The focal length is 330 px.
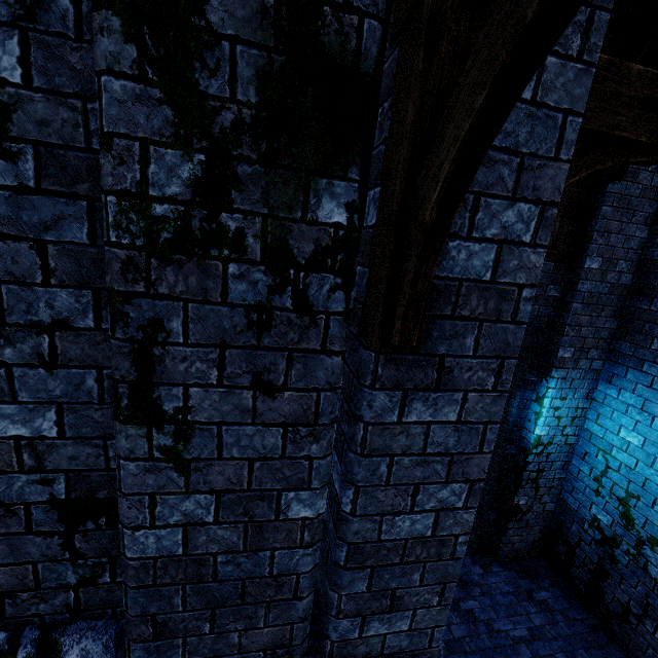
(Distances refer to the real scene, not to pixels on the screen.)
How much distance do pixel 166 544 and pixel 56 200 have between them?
5.40 ft

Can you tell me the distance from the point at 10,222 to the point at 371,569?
2478 mm

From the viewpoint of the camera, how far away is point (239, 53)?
3.74 feet

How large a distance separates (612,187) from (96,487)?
6950mm

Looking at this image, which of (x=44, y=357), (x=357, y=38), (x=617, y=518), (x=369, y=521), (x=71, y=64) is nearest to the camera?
(x=357, y=38)

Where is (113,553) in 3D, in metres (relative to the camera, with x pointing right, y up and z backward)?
(-1.24, -1.29, -1.89)

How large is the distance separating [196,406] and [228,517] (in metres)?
0.63

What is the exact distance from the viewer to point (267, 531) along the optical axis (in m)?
1.69

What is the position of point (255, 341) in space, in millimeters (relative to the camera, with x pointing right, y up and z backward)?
(-317, -55, -1419)

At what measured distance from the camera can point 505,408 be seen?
5.99 m

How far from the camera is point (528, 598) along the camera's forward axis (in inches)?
233

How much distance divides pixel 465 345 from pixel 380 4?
141cm

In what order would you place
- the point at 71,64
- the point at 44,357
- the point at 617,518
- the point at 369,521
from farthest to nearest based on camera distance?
1. the point at 617,518
2. the point at 369,521
3. the point at 44,357
4. the point at 71,64

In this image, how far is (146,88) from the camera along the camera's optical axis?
112 cm

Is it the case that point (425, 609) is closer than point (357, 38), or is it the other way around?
point (357, 38)

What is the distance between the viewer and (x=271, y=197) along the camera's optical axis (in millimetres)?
1280

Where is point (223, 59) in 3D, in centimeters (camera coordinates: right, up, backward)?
(-36, 93, -113)

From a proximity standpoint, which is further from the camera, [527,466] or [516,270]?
[527,466]

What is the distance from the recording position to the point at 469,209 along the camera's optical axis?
1440 mm

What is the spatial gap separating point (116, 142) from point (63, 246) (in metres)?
0.60

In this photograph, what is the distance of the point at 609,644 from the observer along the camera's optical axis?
533 cm

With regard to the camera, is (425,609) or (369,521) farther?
(425,609)

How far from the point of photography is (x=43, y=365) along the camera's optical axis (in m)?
1.55
